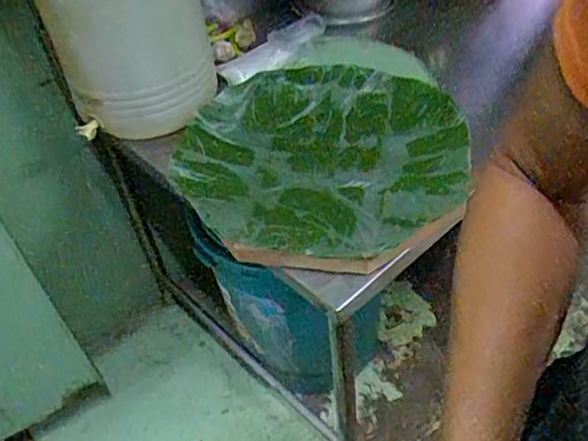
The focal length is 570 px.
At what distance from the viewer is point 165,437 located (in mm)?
1402

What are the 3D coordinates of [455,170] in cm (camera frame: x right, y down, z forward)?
(24.1, -7.5, 84.7)

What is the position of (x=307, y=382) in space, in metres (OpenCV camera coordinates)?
(0.032, 0.385, 1.356)

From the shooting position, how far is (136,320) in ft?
4.988

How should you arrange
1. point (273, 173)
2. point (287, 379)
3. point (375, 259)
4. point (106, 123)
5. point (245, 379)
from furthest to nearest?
1. point (245, 379)
2. point (287, 379)
3. point (106, 123)
4. point (273, 173)
5. point (375, 259)

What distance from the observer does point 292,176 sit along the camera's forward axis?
89.9 cm

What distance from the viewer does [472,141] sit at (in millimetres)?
870

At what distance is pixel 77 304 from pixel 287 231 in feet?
2.538

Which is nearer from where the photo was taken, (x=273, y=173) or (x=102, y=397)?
(x=273, y=173)

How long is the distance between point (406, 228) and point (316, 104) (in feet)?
1.110

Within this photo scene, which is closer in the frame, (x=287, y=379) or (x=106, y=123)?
(x=106, y=123)

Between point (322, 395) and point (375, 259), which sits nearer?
point (375, 259)

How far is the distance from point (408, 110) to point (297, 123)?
195 mm

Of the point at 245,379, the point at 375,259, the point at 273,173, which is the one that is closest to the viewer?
the point at 375,259

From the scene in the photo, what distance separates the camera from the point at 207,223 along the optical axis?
2.776ft

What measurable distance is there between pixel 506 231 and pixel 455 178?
0.456m

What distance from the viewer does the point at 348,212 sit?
2.771 feet

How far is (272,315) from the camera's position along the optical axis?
47.60 inches

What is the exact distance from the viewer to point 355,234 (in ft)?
2.617

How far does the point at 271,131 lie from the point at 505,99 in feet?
1.265

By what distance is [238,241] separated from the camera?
0.833 m

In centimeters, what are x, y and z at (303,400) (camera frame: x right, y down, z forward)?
(2.2, 44.0, 139.1)

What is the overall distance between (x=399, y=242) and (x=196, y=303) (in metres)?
0.856
